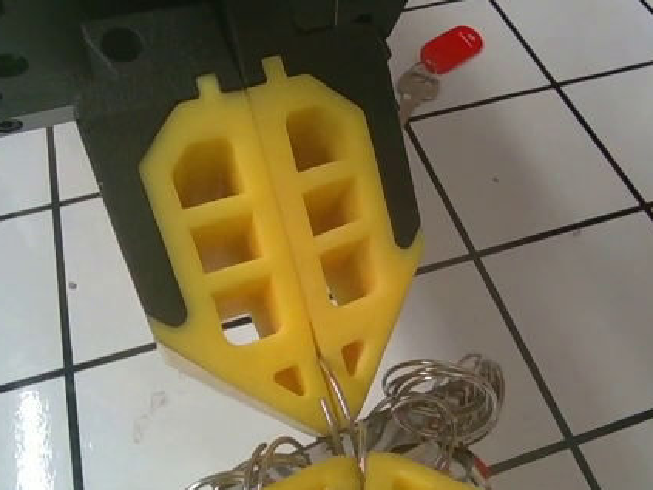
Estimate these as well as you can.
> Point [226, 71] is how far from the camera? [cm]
It's roughly 9.9 cm from the lens.
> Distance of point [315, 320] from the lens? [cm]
Around 10.5 cm.
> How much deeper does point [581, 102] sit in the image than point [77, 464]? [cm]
Point [581, 102] sits 11.2 cm further back.
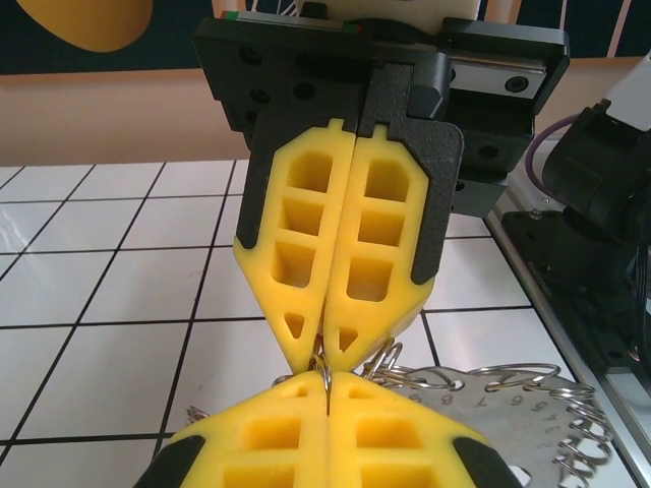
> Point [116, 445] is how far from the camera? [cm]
It's roughly 26.6 cm from the lens.
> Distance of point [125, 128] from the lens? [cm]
Around 59.7 cm.
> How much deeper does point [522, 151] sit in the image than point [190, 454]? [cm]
Point [522, 151] sits 6.8 cm further back.
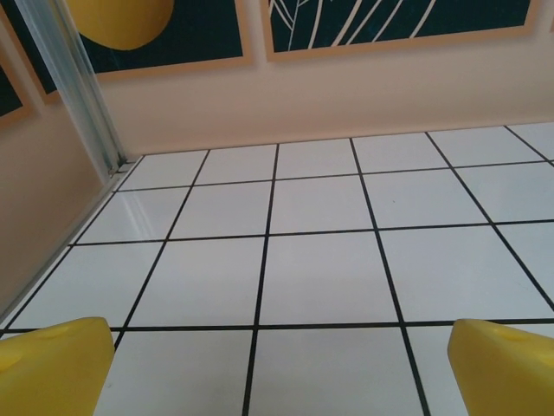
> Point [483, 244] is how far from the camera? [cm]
It's roughly 27.9 cm from the lens.
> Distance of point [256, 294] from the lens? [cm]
Around 26.6 cm.
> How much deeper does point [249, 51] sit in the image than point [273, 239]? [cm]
Point [249, 51] sits 13.7 cm further back.
